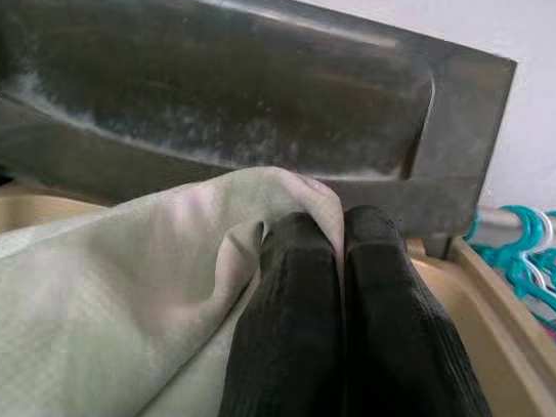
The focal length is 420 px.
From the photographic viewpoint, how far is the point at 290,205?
86 mm

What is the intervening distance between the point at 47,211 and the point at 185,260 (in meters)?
0.249

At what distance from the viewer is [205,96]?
0.948 ft

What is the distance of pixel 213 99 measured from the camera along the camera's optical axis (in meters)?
0.290

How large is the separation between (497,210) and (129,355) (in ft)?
1.179

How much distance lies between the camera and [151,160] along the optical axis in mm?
285

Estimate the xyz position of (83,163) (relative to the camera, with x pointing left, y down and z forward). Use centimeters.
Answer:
(13.1, -3.0, 28.3)

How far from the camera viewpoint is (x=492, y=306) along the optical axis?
26.7cm

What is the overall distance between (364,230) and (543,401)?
0.640 feet

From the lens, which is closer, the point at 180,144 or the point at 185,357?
the point at 185,357

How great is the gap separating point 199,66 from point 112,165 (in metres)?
0.090

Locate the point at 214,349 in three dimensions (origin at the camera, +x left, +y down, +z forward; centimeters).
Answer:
(1.2, 2.6, 7.7)

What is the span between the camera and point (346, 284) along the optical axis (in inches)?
2.78

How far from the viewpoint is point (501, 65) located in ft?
0.878

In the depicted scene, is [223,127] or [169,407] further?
[223,127]

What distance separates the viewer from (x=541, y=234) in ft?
1.142

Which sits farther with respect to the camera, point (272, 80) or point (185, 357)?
point (272, 80)

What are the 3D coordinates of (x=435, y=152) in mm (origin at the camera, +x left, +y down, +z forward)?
(-112, -40, 283)

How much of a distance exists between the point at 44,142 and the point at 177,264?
0.240m

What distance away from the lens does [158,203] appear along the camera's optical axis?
0.101 metres
